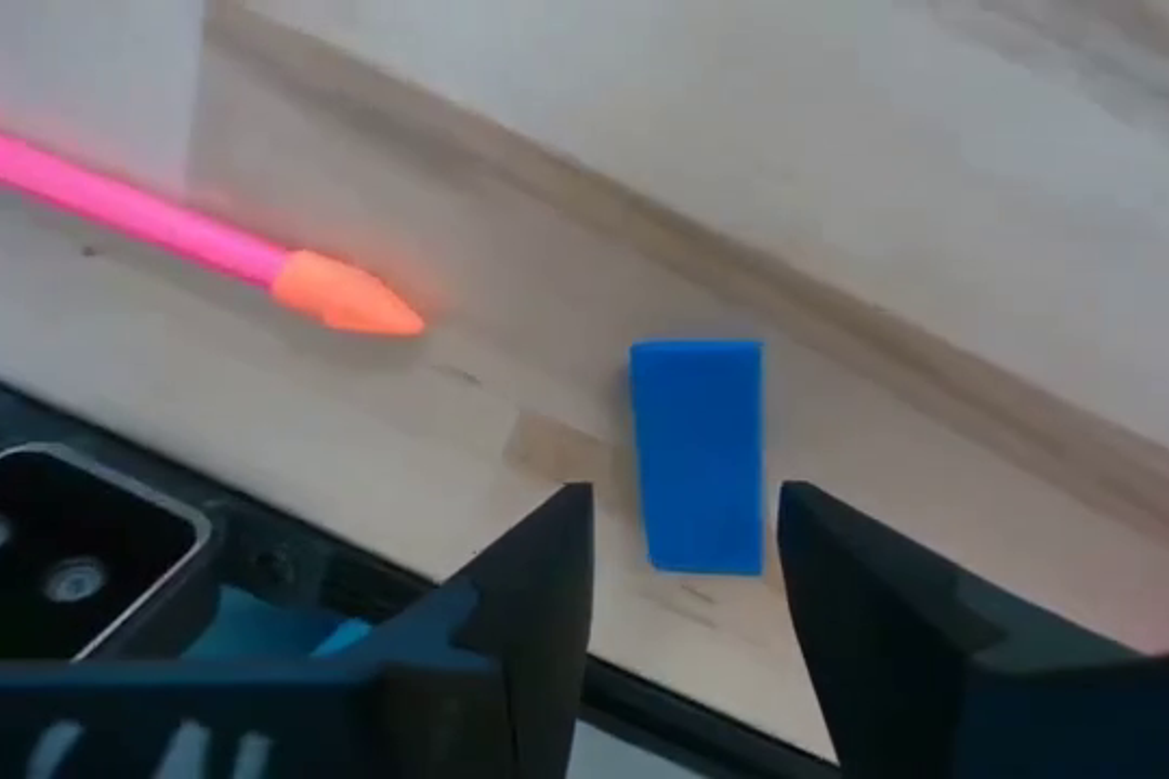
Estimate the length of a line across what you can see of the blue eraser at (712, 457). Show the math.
True size: about 2.2 cm
Endpoints: (635, 457), (763, 457)
Apparent size = 763 - 635 = 128 px
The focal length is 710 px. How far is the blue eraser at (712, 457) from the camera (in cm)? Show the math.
Depth = focal length * true size / apparent size = 710 * 2.2 / 128 = 12.2 cm
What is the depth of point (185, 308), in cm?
13.4
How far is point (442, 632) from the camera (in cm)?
6.1
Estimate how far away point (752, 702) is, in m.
0.152
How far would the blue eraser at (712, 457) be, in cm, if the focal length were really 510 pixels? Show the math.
Depth = focal length * true size / apparent size = 510 * 2.2 / 128 = 8.8 cm
